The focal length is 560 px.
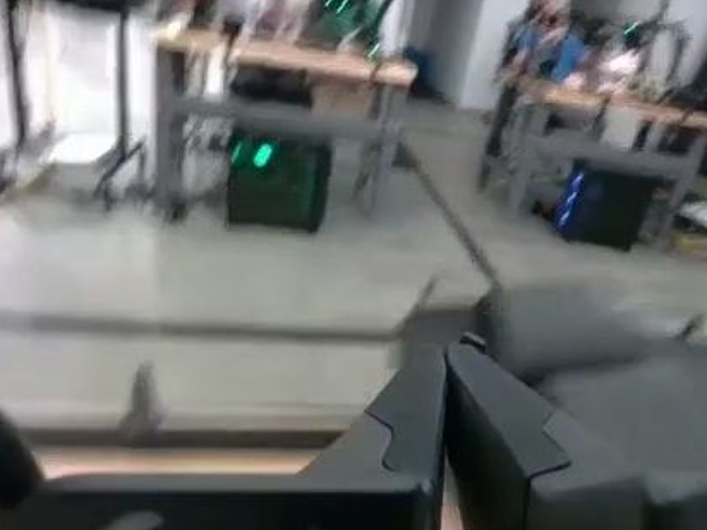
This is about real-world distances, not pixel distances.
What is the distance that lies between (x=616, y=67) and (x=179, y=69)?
254.4 centimetres

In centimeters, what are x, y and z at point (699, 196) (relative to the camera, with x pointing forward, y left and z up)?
(406.1, -265.6, 52.9)

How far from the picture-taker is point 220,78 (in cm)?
273.8

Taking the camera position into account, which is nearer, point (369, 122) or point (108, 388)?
point (108, 388)

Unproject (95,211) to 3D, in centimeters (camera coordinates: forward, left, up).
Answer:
(273.1, 122.0, 25.2)

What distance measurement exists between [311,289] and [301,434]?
195.7 cm

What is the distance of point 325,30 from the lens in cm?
271.3

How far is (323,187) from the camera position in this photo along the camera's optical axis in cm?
275.4

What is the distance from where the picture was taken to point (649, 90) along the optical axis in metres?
3.361

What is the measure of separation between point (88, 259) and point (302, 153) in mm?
1028

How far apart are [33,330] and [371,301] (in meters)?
1.232

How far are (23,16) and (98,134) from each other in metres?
0.651

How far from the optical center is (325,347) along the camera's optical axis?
80.00 inches

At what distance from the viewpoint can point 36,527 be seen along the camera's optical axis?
36 millimetres

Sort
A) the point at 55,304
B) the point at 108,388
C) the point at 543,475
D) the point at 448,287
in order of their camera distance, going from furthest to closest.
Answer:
1. the point at 448,287
2. the point at 55,304
3. the point at 108,388
4. the point at 543,475

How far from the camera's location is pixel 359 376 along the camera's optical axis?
191.5 cm

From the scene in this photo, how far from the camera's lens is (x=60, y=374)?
172.7 cm

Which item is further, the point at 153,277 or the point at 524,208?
the point at 524,208

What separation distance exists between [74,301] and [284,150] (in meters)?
1.108

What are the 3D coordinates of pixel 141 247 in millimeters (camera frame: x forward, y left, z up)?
(2497, 919, 75)

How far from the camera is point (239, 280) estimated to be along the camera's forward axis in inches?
93.51

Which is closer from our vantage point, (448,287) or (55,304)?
(55,304)

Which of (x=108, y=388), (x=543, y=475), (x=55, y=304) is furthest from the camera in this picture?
(x=55, y=304)
